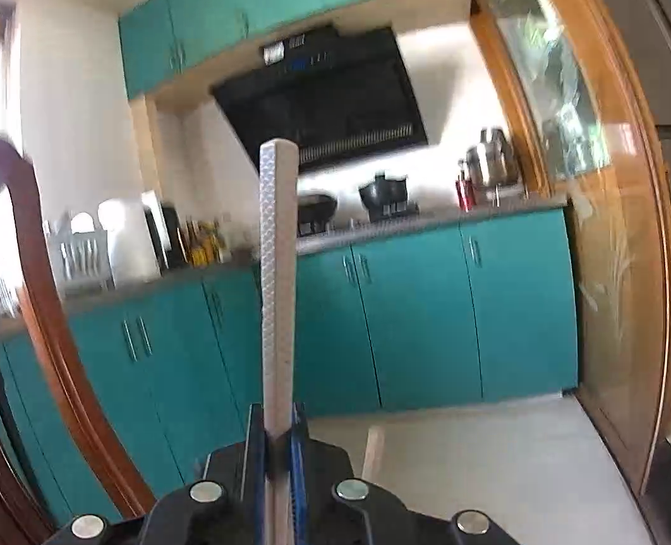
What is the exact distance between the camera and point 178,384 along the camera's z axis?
974 mm

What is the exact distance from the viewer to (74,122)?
51.53 inches

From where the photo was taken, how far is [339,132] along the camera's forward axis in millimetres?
1728

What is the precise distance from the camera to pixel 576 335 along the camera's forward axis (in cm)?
124.5

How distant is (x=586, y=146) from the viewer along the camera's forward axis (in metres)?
0.94

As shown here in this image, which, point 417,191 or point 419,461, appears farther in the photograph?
point 417,191

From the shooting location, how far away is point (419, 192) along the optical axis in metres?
1.78

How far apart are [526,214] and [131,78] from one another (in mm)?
1898

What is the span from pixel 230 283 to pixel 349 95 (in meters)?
0.97

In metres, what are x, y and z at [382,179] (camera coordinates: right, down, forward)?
(0.201, -0.389, 1.582)

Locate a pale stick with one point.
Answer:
(372, 449)

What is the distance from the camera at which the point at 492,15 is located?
4.386 ft

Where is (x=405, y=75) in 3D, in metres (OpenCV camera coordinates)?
(0.323, -0.855, 1.517)

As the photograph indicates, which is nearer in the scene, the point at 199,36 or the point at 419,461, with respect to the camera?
the point at 419,461

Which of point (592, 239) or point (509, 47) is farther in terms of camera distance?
point (509, 47)

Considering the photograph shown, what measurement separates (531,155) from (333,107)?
913 millimetres

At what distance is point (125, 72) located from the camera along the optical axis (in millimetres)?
1630

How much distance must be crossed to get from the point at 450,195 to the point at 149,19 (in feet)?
5.82

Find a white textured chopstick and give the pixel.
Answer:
(278, 285)
